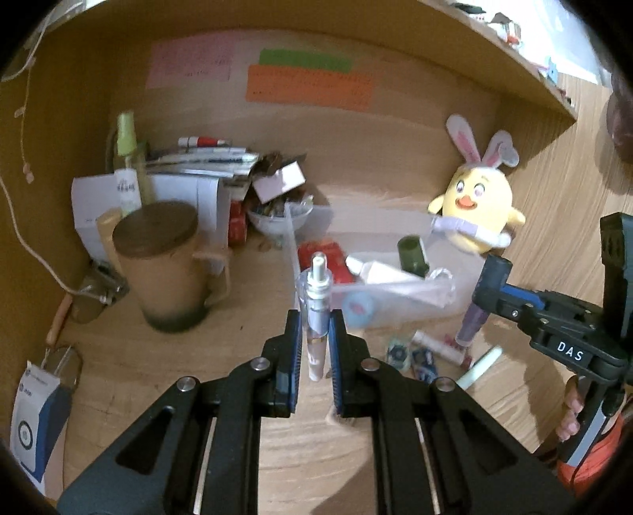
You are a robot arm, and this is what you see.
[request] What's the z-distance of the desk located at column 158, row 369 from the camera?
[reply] 18.5 cm
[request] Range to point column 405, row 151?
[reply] 42.0 cm
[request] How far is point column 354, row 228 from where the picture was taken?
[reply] 36.1 cm
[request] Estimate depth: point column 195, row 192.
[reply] 23.6 cm
